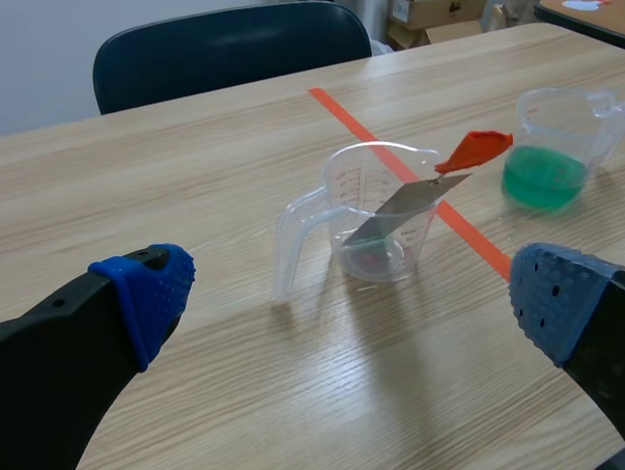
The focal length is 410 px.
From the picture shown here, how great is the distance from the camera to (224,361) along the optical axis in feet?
0.94

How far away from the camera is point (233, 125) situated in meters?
0.53

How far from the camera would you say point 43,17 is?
799 millimetres

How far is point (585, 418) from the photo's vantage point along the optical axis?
0.25m

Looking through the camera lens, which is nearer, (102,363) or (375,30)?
(102,363)

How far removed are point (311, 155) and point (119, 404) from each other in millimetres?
318

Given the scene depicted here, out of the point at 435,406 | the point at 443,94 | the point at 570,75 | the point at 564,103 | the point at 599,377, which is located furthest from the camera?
the point at 570,75

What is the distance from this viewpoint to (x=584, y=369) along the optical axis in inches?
3.33

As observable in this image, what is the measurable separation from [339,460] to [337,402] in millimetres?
36

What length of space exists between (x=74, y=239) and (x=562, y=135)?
44.6 centimetres

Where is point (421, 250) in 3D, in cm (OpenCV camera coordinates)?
(9.7, 1.4, 36.2)

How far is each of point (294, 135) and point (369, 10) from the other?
2231 mm

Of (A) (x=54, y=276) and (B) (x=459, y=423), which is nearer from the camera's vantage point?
(B) (x=459, y=423)

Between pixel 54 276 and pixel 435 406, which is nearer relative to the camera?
pixel 435 406

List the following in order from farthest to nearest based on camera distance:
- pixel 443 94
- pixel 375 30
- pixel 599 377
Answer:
pixel 375 30 > pixel 443 94 > pixel 599 377

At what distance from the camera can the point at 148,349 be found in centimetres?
9.7

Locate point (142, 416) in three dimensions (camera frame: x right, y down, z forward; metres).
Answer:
(-0.110, 0.118, 0.261)

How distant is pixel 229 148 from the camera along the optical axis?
0.49 meters

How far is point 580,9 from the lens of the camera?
32.73 inches

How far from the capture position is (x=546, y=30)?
76.3 cm

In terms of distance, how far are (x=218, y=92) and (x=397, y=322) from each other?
0.44 metres

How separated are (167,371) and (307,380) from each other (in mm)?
98

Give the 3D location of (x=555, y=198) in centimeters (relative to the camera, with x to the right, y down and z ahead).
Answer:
(23.3, -3.5, 38.7)
